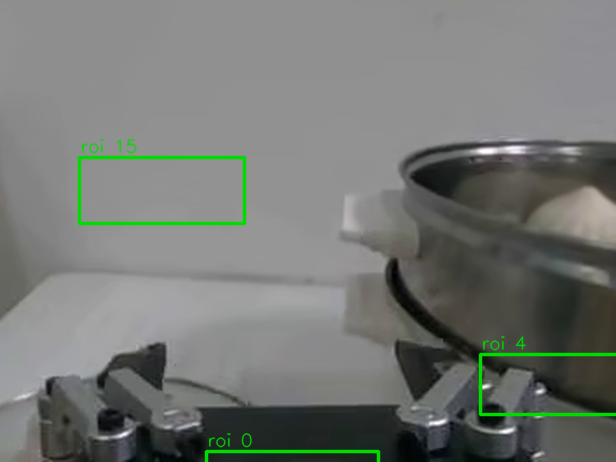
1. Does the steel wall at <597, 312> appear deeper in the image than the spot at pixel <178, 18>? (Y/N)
N
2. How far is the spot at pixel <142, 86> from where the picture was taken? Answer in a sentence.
The camera is separated from the spot at pixel <142, 86> by 0.666m.
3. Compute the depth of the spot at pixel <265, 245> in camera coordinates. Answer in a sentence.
In this image, the depth of the spot at pixel <265, 245> is roughly 0.723m.
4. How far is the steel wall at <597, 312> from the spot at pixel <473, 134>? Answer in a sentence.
Measured point to point, the steel wall at <597, 312> and the spot at pixel <473, 134> are 0.459m apart.
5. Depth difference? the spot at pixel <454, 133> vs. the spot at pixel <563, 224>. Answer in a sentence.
How much farther the spot at pixel <454, 133> is than the spot at pixel <563, 224> from the camera: 0.266m.
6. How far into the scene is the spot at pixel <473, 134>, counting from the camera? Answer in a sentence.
The camera is separated from the spot at pixel <473, 134> by 0.674m.
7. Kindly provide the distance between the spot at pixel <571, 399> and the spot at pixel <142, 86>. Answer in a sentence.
The 3D distance between the spot at pixel <571, 399> and the spot at pixel <142, 86> comes to 0.569m.
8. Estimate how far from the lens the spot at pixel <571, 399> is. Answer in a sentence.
The spot at pixel <571, 399> lies at roughly 0.259m from the camera.
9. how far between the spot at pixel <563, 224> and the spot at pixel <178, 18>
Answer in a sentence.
The spot at pixel <178, 18> lies at a distance from the spot at pixel <563, 224> of about 0.465m.
